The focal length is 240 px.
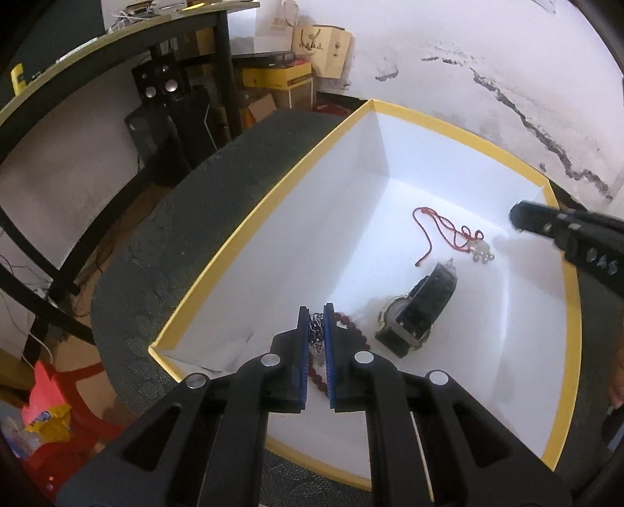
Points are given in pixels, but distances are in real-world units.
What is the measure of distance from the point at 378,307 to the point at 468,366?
0.108 meters

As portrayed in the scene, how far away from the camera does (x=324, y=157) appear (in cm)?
18.0

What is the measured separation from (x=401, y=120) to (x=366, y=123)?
4.3cm

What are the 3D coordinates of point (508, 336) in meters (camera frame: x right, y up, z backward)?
(0.207, -0.089, -0.178)

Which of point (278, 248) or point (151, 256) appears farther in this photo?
point (151, 256)

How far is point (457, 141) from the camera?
0.212 meters

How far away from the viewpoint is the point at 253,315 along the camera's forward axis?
174mm

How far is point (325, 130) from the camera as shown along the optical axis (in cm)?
38.1

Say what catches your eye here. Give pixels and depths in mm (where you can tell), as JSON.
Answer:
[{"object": "dark red bead bracelet", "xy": [351, 327]}, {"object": "black wristwatch", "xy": [422, 308], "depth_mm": 145}, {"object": "silver chain", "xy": [315, 335]}]

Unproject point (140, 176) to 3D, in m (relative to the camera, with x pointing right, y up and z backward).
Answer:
(-0.840, 0.373, -0.905)

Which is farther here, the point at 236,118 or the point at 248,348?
the point at 236,118

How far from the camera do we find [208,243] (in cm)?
24.3

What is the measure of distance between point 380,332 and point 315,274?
0.264ft

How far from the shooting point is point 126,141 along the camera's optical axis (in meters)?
0.741

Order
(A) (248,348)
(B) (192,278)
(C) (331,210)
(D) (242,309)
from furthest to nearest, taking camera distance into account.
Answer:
1. (C) (331,210)
2. (B) (192,278)
3. (A) (248,348)
4. (D) (242,309)

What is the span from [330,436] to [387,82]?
1.602m

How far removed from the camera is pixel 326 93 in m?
1.350

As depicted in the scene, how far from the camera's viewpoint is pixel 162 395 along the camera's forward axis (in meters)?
0.152
